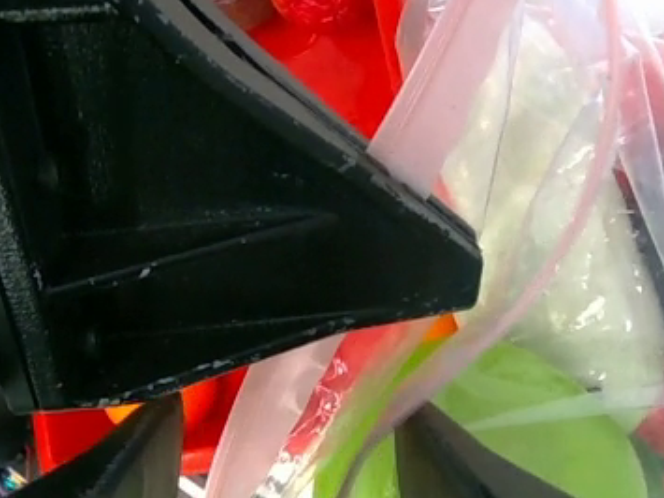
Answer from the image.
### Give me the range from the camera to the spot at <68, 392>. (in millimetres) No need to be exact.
Approximately 114 mm.

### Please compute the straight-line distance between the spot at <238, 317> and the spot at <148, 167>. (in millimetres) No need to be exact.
Approximately 32 mm.

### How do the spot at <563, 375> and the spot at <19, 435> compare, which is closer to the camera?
The spot at <563, 375>.

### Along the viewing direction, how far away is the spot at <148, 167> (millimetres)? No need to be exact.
Approximately 110 mm.

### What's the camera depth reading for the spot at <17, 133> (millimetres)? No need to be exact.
Approximately 97 mm.

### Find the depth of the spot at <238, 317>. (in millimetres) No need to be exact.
Approximately 127 mm.

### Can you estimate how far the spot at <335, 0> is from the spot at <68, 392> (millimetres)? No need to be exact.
Approximately 316 mm.

